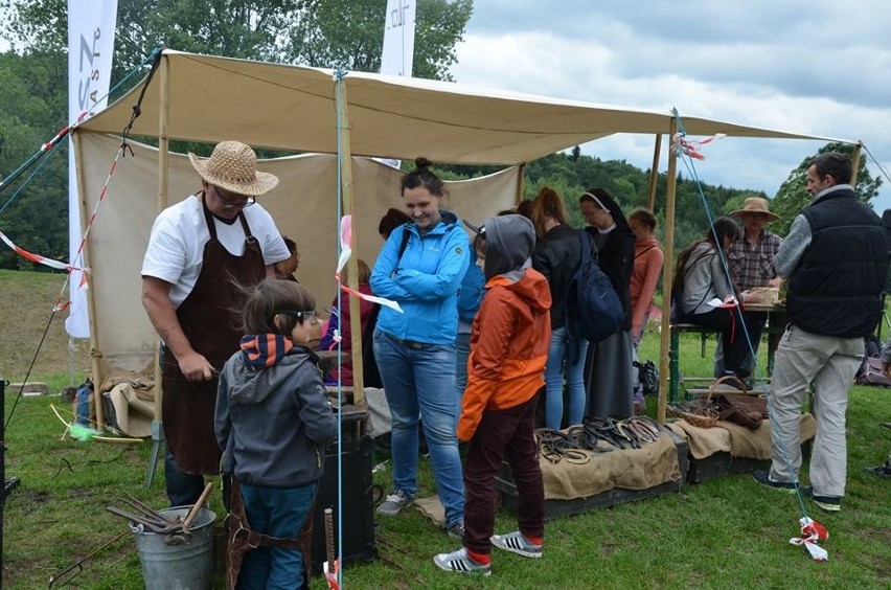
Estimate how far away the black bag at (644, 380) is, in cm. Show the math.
Opposite edges: (645, 361), (648, 395)
Physical size ≈ 28.4 cm
Apparent size = √((648 − 645)² + (395 − 361)²) = 34 px
Focal length ≈ 720 px
Distance from the camera = focal length × physical size ÷ apparent size = 720 × 28.4 ÷ 34 = 601.4 cm
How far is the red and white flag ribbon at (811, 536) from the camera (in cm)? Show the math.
Opposite edges: (793, 537), (826, 560)
Physical size ≈ 20.4 cm
Apparent size = √((826 − 793)² + (560 − 537)²) = 40 px
Distance from the camera = focal length × physical size ÷ apparent size = 720 × 20.4 ÷ 40 = 367.2 cm
